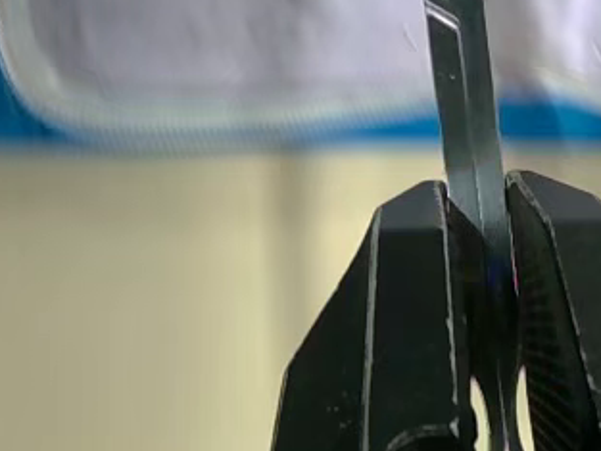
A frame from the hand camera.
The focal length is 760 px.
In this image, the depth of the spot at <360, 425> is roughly 62 mm.
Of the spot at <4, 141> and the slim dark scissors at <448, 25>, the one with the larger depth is the spot at <4, 141>.
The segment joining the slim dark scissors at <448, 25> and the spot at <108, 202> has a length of 64 mm.
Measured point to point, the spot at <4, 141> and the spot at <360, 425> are 90 mm apart.
